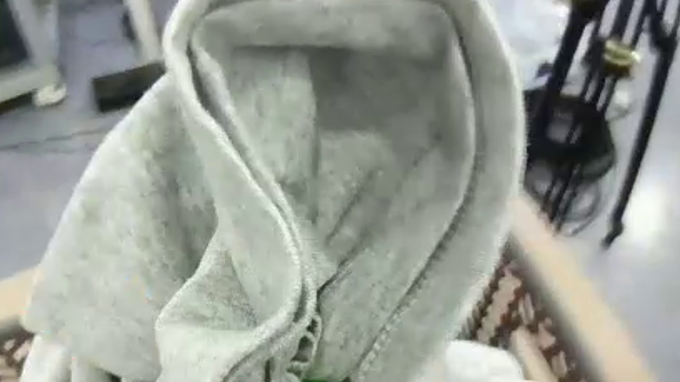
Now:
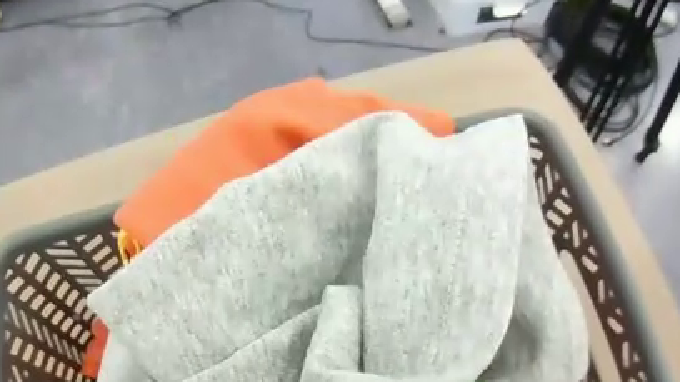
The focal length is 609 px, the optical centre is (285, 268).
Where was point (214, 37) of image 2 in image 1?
hidden
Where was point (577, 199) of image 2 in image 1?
[526, 272]
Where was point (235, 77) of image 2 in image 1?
hidden
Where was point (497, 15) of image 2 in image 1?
hidden
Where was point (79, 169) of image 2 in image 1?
[24, 283]
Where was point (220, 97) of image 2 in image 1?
hidden
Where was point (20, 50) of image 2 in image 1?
out of view
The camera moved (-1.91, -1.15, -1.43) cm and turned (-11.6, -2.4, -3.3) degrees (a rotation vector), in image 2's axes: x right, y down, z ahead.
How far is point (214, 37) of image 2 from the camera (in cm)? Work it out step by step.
Same point in image 1: hidden, so can't triangulate
Depth by eye ≈ 169.0 cm
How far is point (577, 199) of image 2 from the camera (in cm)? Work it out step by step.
Same point in image 1: (526, 272)
Lens distortion: too large to triangulate
Depth by eye ≈ 28.0 cm
